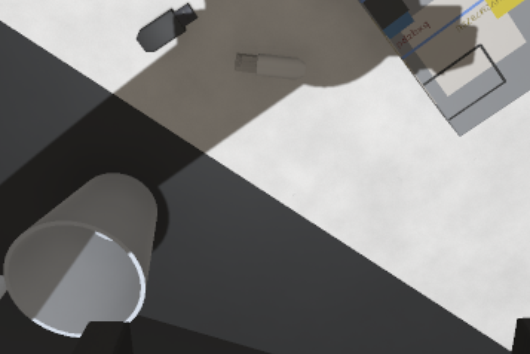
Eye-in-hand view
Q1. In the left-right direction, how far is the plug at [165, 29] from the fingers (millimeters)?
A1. left: 88

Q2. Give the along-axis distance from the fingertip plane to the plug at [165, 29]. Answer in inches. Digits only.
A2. 10

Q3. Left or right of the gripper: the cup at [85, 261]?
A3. left

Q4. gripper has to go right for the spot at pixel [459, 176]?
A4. Yes.

